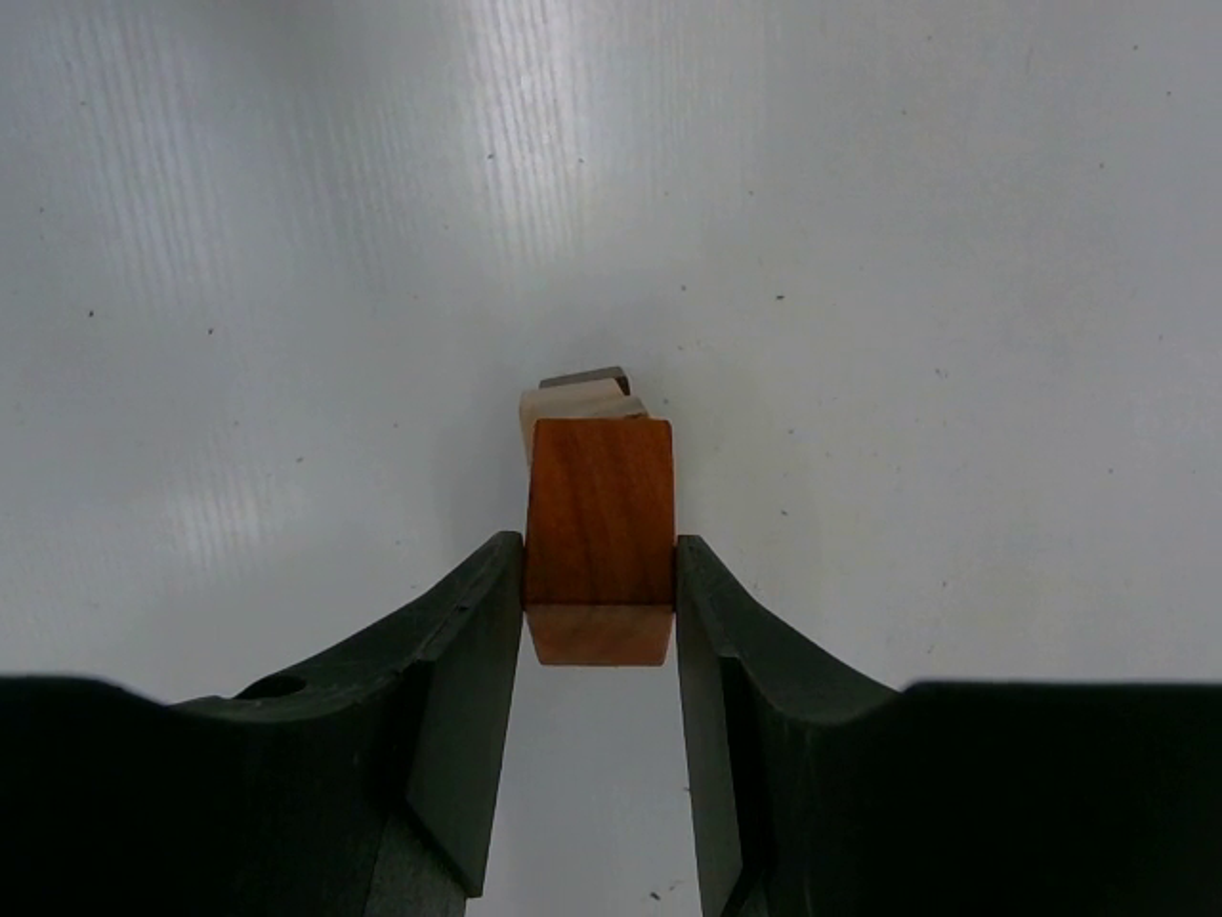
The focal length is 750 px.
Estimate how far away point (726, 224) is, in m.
0.26
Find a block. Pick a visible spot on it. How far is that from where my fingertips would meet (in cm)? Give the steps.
Where the fingertips would meet: at (598, 549), depth ≈ 14.9 cm
Block: at (600, 514), depth ≈ 15.0 cm
Forward = object depth - fingertip depth = 15.0 - 14.9 = 0.1 cm
Right of the fingertips ≈ 0.0 cm
Down from the fingertips ≈ -0.7 cm
Straight-line distance = √(forward² + right² + down²) = √(0.1² + 0.0² + (-0.7)²) = 0.7 cm
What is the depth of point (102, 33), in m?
0.23
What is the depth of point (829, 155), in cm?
26.0
